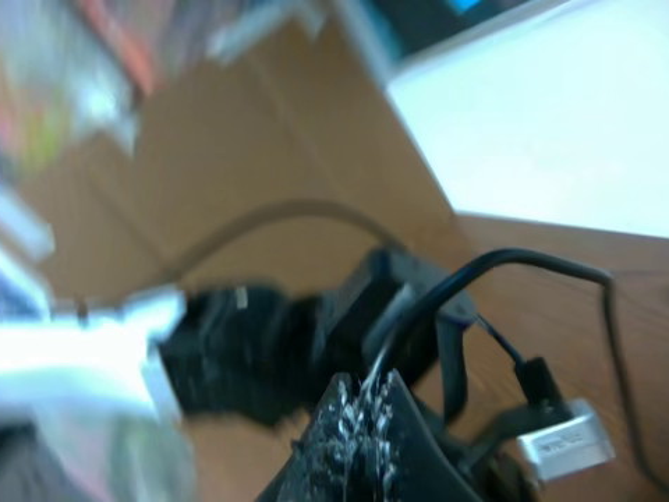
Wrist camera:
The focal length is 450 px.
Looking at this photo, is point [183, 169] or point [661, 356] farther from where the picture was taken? point [183, 169]
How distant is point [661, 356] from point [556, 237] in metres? about 0.326 metres
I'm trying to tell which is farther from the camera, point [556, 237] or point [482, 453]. point [556, 237]
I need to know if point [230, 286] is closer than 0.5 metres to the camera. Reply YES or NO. YES
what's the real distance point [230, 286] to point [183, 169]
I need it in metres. about 0.687 metres
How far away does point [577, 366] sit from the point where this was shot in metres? about 0.547 metres
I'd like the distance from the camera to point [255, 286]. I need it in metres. about 0.292 metres
